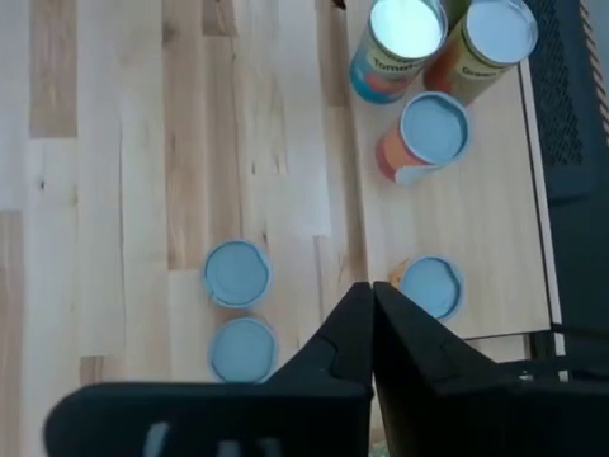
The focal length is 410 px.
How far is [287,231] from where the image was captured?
45.5cm

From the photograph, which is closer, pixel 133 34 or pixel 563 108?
pixel 133 34

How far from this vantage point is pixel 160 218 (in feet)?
1.455

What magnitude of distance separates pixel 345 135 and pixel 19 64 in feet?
1.155

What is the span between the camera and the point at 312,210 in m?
0.460

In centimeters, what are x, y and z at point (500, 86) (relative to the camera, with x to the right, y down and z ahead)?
(22.2, -16.0, 45.3)

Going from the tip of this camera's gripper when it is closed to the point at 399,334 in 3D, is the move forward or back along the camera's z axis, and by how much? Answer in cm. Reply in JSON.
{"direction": "back", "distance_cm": 3.4}

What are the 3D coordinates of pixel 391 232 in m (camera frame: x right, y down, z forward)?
(0.090, 0.005, 0.419)

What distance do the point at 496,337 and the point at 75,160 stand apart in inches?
19.13

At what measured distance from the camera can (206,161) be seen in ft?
1.495

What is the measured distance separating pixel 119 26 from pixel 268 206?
0.256 m

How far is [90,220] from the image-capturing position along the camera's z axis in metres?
0.436

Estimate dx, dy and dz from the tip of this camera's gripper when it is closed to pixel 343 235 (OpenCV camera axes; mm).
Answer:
(26, -12, 352)

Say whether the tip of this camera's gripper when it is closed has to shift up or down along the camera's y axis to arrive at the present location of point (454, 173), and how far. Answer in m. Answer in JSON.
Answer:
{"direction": "up", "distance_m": 0.079}

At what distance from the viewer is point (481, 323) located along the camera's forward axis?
0.419 metres

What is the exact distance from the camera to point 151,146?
452 mm

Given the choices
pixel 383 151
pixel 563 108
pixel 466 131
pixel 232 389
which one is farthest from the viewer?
pixel 563 108

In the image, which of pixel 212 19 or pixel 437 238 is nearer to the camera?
pixel 437 238

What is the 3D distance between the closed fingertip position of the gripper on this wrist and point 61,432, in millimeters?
81

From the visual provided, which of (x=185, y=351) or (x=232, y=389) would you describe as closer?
(x=232, y=389)

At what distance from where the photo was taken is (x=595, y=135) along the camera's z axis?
137.4cm

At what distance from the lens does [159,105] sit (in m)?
0.458

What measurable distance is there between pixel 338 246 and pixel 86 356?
27.7 centimetres

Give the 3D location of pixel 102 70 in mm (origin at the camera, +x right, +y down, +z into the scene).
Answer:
(-217, -170, 457)

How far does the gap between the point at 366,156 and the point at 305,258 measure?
127 mm

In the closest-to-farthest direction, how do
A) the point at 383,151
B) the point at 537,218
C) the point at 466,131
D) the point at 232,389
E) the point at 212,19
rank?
the point at 232,389 → the point at 466,131 → the point at 383,151 → the point at 537,218 → the point at 212,19

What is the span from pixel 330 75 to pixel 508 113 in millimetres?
207
